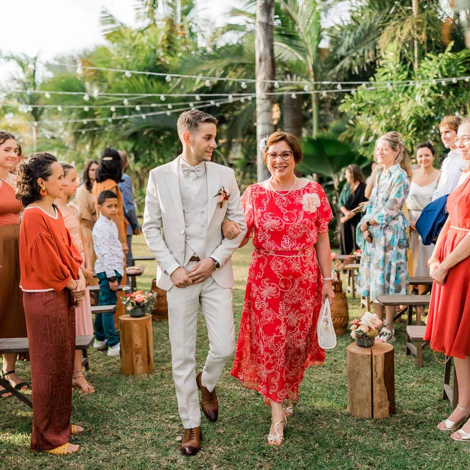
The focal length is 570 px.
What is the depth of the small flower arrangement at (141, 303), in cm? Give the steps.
Opposite edges: (123, 301), (155, 301)
True size ≈ 32.1 cm
Apparent size = 155 − 123 = 32 px
Distance = focal length × true size / apparent size = 570 × 32.1 / 32 = 571.8 cm
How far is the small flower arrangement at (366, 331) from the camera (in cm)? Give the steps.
Opposite edges: (366, 311), (366, 347)
True size ≈ 27.4 cm
Apparent size = 347 − 311 = 36 px
Distance = focal length × true size / apparent size = 570 × 27.4 / 36 = 433.8 cm
